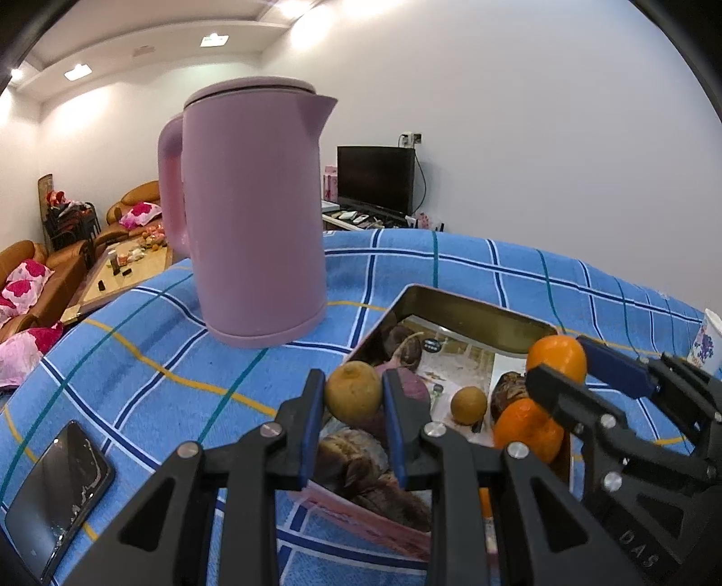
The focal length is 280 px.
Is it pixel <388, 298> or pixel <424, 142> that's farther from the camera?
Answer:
pixel <424, 142>
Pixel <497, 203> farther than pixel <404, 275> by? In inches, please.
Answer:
37.3
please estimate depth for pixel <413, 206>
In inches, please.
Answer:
67.4
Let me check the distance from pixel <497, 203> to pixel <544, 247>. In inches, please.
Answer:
13.8
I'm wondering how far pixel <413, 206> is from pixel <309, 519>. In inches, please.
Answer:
72.1
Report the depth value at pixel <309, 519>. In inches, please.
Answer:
4.5
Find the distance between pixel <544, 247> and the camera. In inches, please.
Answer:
44.1
